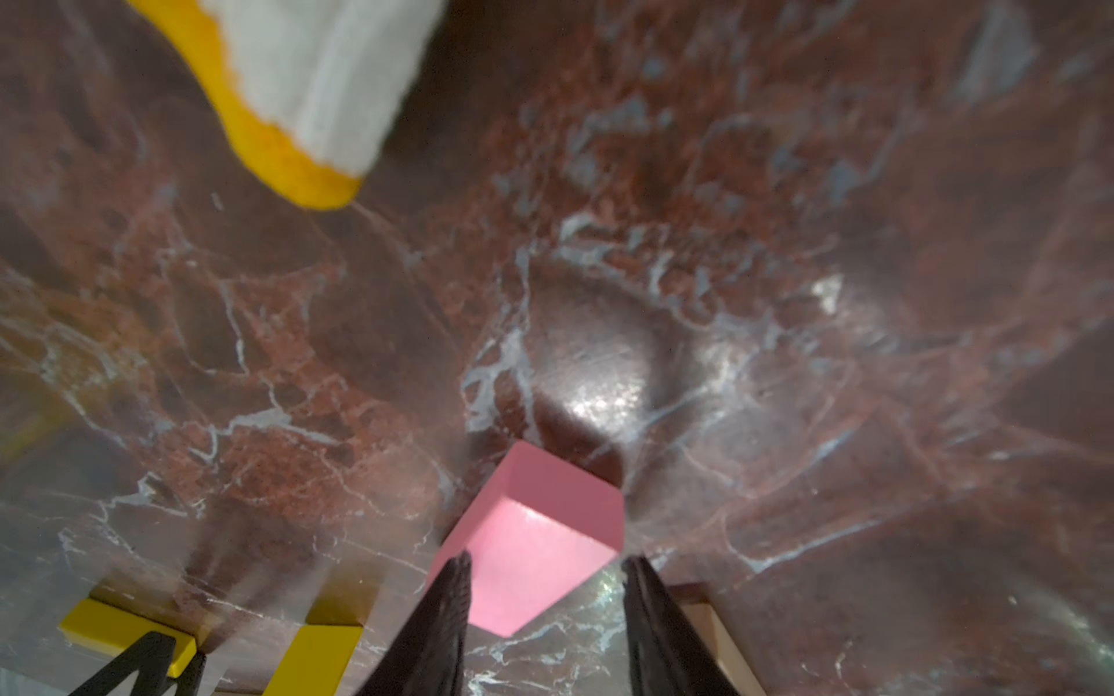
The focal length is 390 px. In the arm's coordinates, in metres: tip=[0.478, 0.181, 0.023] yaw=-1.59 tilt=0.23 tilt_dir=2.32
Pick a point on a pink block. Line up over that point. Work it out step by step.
Pink block: at (539, 528)
Where the gripper would land: (548, 571)
Error right in the image ~ -0.001 m
Error up in the image ~ 0.021 m
Image right, in the arm's axes = (cos(yaw), sin(yaw)) = (cos(-1.59), sin(-1.59)) = (-0.019, -1.000)
Image up, in the arm's axes = (-sin(yaw), cos(yaw)) = (1.000, -0.019)
Move = error right * image right + error up * image up = -0.001 * (-0.019, -1.000) + 0.021 * (1.000, -0.019) = (0.021, 0.001) m
New position = tip + move = (0.478, 0.181) + (0.021, 0.001) = (0.499, 0.182) m
Length of the move = sqrt(0.021**2 + 0.001**2) = 0.021 m
Lined up already (within 0.02 m)? 0.021 >= 0.02, so no
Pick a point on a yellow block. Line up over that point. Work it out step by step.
Yellow block: at (311, 670)
Where the gripper would land: (548, 571)
Error right in the image ~ -0.100 m
Error up in the image ~ -0.102 m
Image right, in the arm's axes = (cos(yaw), sin(yaw)) = (cos(-1.59), sin(-1.59)) = (-0.019, -1.000)
Image up, in the arm's axes = (-sin(yaw), cos(yaw)) = (1.000, -0.019)
Move = error right * image right + error up * image up = -0.100 * (-0.019, -1.000) + (-0.102) * (1.000, -0.019) = (-0.100, 0.102) m
New position = tip + move = (0.478, 0.181) + (-0.100, 0.102) = (0.378, 0.283) m
Length of the move = sqrt((-0.100)**2 + 0.102**2) = 0.143 m
Lined up already (within 0.02 m)? 0.143 >= 0.02, so no
